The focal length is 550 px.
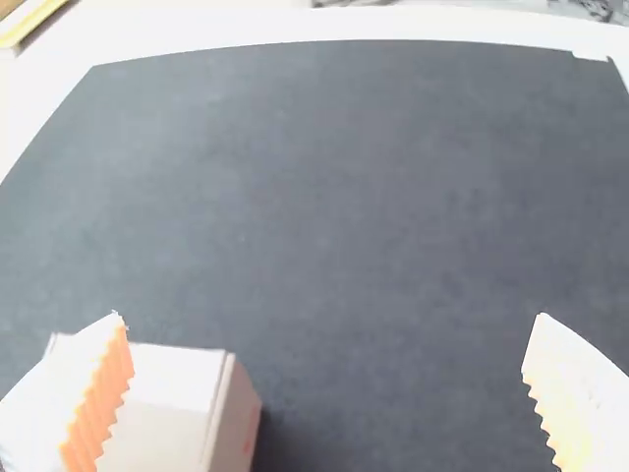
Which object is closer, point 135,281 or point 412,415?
point 412,415

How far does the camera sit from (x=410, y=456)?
1.306ft

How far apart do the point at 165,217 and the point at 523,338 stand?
0.423 meters

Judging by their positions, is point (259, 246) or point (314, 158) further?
point (314, 158)

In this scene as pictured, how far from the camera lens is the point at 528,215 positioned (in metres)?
0.546

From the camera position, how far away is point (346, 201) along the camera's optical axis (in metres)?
0.599

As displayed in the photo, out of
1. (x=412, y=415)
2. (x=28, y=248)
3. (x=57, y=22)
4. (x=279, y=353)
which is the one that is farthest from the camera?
(x=57, y=22)

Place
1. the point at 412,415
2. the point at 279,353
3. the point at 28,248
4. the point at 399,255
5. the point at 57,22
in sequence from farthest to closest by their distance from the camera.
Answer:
the point at 57,22 > the point at 28,248 > the point at 399,255 > the point at 279,353 > the point at 412,415

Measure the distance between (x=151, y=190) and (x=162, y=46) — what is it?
1.492ft

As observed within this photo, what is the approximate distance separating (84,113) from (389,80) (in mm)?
528

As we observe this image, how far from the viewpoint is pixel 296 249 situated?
56.2 cm

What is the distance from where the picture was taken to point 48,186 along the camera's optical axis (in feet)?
2.350

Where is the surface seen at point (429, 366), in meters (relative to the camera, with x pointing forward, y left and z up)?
(0.450, -0.093, -0.102)

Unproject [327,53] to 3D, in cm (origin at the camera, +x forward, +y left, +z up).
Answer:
(83.0, -0.9, 31.4)

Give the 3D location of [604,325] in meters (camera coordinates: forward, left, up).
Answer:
(0.442, -0.268, -0.074)

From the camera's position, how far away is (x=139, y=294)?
1.809ft

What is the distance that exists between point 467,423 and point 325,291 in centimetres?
19.1

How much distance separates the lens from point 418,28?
86.2cm

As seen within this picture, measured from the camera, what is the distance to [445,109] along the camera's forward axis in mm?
688

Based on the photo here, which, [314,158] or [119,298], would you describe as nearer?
[119,298]

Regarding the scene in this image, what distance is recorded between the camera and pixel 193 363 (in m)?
0.379

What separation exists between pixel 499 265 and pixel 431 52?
0.432 m

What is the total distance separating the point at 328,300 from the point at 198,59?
0.586 m
